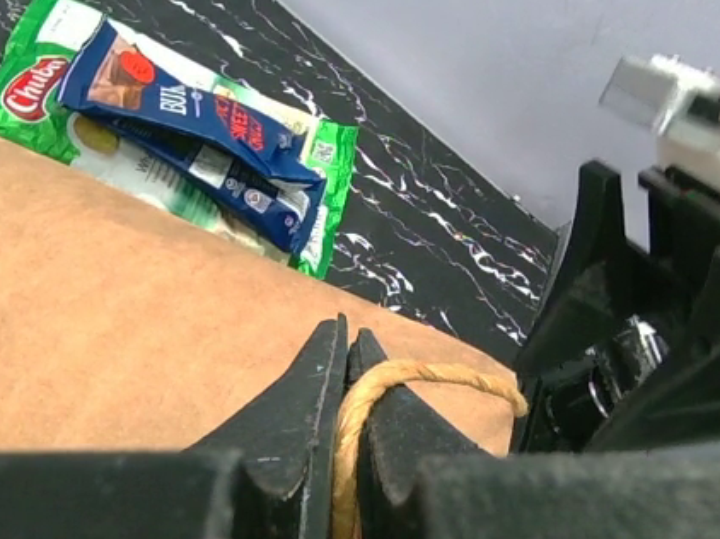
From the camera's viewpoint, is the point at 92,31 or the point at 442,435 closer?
the point at 442,435

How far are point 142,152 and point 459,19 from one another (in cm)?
39.8

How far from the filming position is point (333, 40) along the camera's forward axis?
29.55 inches

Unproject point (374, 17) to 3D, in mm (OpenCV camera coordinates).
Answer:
(16, -281, 742)

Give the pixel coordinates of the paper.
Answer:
[26, 270]

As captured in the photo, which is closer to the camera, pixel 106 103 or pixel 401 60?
pixel 106 103

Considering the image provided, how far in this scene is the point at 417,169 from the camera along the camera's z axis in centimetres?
70.4

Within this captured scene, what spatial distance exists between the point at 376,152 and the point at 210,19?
208 mm

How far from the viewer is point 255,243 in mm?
505

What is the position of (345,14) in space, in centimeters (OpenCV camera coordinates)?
(-1.6, -28.8, 75.0)

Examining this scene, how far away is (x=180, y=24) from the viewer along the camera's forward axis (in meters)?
0.618

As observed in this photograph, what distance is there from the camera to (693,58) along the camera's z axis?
0.646 meters

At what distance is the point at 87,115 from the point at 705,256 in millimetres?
370

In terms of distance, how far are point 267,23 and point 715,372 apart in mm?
565

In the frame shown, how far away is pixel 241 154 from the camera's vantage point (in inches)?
17.58

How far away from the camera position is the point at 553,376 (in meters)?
0.360

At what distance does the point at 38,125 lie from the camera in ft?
1.443

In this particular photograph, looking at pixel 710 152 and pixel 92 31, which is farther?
pixel 92 31
